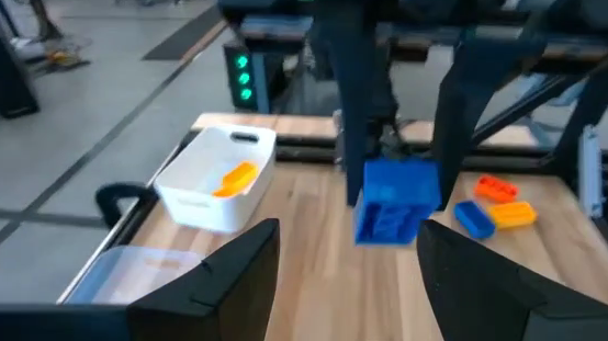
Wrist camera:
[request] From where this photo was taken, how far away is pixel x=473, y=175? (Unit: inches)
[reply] 25.6 inches
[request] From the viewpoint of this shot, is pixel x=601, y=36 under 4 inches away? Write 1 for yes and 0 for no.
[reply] 0
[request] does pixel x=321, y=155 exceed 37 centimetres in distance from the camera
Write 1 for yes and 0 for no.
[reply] 1
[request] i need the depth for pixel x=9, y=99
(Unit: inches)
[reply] 111.8 inches
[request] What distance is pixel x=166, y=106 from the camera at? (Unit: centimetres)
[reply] 283.6 centimetres
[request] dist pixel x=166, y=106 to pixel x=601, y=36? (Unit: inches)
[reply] 117.2 inches
